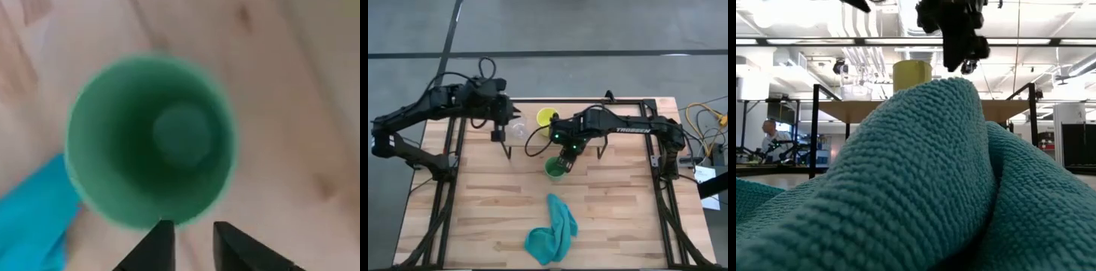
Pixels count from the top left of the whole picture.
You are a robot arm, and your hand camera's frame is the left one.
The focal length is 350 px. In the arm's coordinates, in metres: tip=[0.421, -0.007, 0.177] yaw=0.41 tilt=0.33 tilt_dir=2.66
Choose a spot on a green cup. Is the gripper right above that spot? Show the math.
Green cup: pixel (150, 141)
Going straight down, the gripper lands at: (218, 202)
Offset right in the picture ≈ -0.065 m
Offset up in the picture ≈ 0.028 m
Picture right, in the arm's axes = (cos(yaw), sin(yaw)) = (cos(0.41), sin(0.41)) = (0.917, 0.399)
Picture up, in the arm's axes = (-sin(yaw), cos(yaw)) = (-0.399, 0.917)
Move = offset right · picture right + offset up · picture up = -0.065 · (0.917, 0.399) + 0.028 · (-0.399, 0.917) = (-0.071, 0.000) m
Target = tip + move = (0.421, -0.007) + (-0.071, 0.000) = (0.350, -0.007) m
Distance to move = √((-0.071)² + 0.000²) = 0.071 m
Lined up (within 0.02 m)? 0.071 ≥ 0.02, so no
